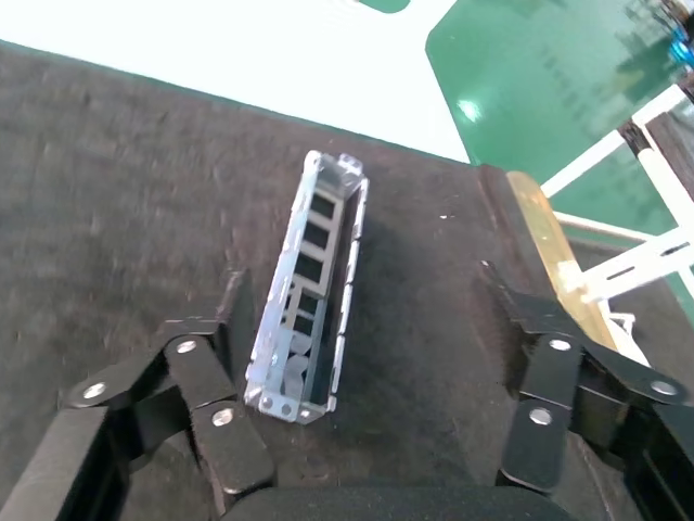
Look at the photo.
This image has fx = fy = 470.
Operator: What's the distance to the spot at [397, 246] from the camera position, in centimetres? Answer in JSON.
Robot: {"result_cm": 25.9}
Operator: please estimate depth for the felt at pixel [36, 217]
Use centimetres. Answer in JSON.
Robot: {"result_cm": 16.7}
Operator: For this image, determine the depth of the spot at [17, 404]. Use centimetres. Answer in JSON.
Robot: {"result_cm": 13.5}
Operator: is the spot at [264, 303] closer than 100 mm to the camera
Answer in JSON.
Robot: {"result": false}
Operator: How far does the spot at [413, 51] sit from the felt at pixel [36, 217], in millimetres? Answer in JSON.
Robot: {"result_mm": 569}
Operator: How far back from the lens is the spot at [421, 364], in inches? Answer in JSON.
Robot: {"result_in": 9.1}
